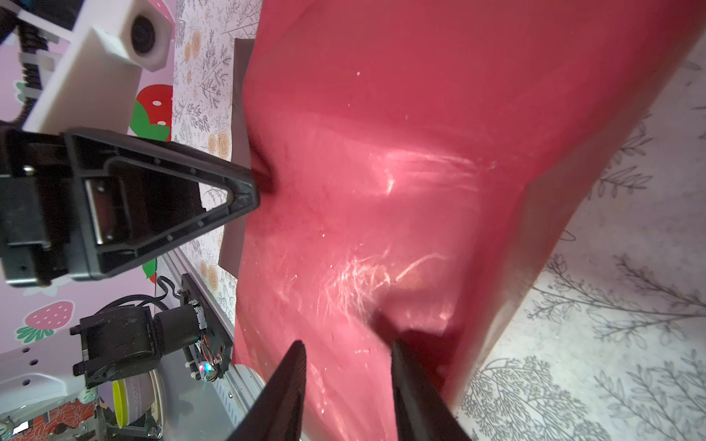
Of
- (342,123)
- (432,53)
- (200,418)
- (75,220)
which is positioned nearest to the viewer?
(432,53)

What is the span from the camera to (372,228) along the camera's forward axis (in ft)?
0.311

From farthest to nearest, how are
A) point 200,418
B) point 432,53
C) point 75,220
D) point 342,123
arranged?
point 200,418 > point 75,220 > point 342,123 > point 432,53

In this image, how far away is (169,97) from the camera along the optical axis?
21.25 inches

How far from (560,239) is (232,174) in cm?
16.5

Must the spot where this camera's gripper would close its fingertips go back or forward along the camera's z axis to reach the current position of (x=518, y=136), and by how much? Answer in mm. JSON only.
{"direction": "back", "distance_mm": 32}

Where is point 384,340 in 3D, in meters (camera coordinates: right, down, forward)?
(0.014, 0.048, 0.101)

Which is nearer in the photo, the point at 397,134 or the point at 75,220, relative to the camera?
the point at 397,134

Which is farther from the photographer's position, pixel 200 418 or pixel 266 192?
pixel 200 418

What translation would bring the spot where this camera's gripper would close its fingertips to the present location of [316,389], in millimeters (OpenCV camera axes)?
(-16, 33, 32)

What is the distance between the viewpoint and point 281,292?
0.139 metres

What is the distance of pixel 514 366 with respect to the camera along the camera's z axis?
0.450ft

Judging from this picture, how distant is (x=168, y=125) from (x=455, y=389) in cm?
69.2

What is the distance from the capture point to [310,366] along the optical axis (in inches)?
5.05

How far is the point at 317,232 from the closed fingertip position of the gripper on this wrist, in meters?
0.050

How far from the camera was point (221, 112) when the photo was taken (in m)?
0.356

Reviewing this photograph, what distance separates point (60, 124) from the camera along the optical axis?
0.393ft

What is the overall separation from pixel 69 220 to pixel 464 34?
0.572 ft

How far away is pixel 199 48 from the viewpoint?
39.6cm

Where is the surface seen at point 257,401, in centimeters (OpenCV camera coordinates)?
(-2.5, 4.7, 6.6)

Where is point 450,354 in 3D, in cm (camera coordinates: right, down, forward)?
(3.5, 4.5, 8.5)

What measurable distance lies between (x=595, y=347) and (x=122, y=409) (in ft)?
2.991

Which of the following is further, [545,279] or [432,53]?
[545,279]

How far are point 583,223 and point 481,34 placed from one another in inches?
4.11

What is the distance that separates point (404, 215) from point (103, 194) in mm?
140

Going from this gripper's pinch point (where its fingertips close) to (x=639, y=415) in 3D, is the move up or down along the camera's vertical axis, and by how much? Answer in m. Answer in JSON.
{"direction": "down", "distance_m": 0.032}

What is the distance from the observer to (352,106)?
8.6 centimetres
